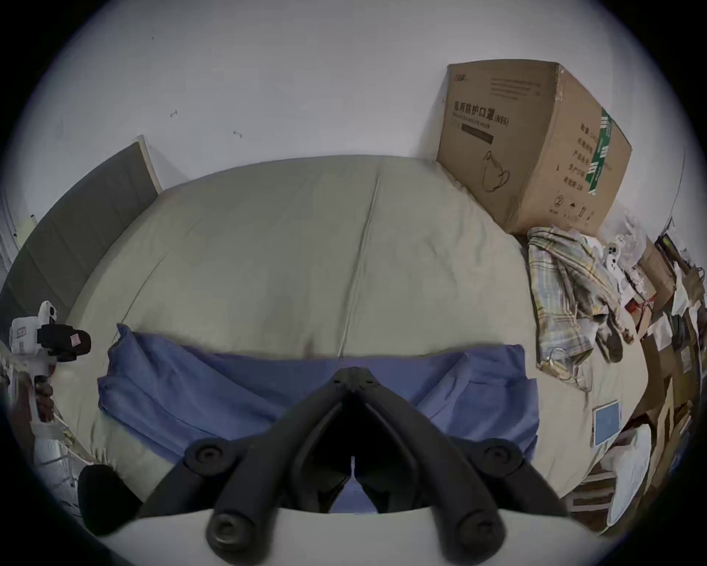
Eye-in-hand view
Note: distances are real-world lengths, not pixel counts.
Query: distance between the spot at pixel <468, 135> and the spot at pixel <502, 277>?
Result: roughly 58.2 cm
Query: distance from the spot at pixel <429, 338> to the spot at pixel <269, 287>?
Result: roughly 25.9 cm
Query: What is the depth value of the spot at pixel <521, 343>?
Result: roughly 26.0 cm
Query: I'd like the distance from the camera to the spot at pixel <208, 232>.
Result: roughly 44.1 cm
